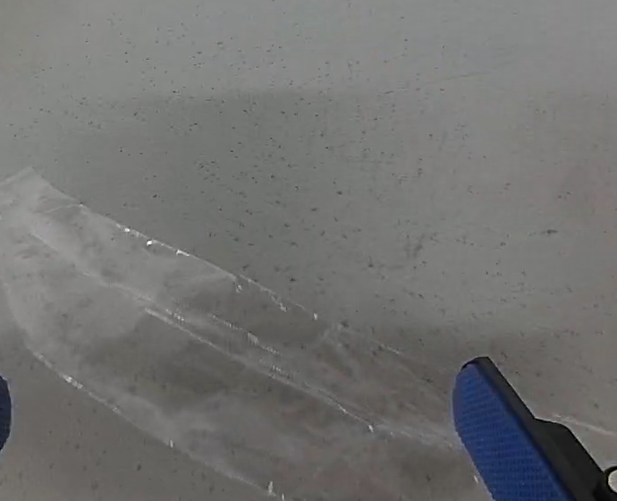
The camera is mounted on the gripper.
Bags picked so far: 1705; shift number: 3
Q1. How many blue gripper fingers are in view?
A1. Two, one only partly visible

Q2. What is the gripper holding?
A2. The gripper doesn't appear to be holding anything, though its right finger is over or beside the clear plastic.

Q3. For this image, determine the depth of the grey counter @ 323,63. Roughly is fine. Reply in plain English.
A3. About 255 mm from the camera.

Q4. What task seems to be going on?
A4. The gripper seems to be approaching a clear plastic bag or film on a grey surface, perhaps to pick it up.

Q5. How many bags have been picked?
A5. So far, 1705 bags have been picked.

